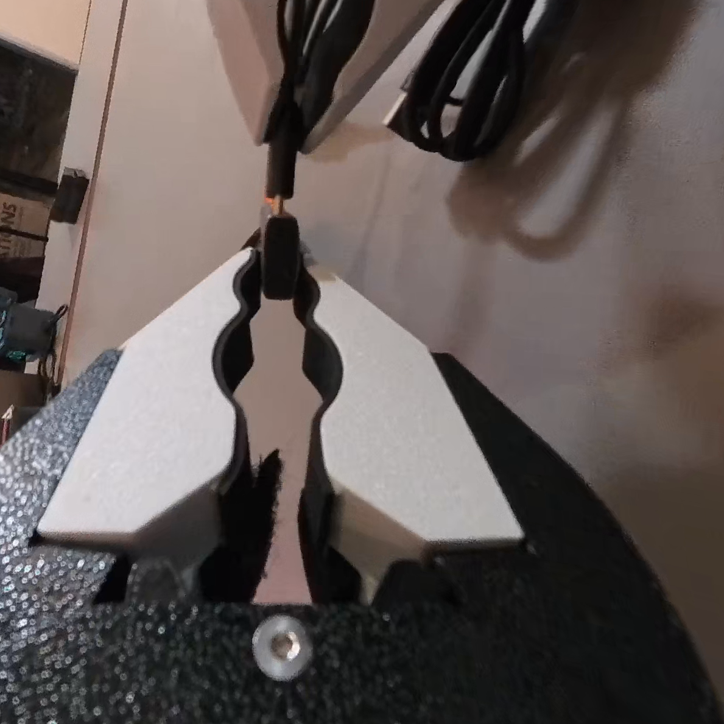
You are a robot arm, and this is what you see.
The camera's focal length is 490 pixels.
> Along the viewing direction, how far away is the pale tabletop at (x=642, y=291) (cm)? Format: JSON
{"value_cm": 13.7}
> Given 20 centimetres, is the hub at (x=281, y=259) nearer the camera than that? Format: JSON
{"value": true}
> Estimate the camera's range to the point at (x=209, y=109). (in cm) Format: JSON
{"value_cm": 30.5}
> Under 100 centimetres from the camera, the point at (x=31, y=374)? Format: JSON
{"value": true}
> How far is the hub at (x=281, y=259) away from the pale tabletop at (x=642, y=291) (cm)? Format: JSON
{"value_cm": 9.2}
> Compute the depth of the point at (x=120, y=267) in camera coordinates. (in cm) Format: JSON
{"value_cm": 38.8}
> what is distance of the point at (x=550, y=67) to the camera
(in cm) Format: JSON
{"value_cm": 15.5}
